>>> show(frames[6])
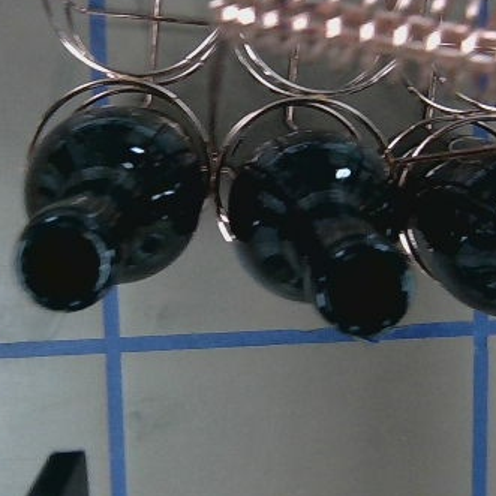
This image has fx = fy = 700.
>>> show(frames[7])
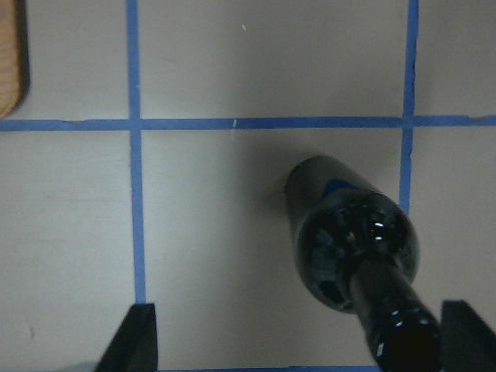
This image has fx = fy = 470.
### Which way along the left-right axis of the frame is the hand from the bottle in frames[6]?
right

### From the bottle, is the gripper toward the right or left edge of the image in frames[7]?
left

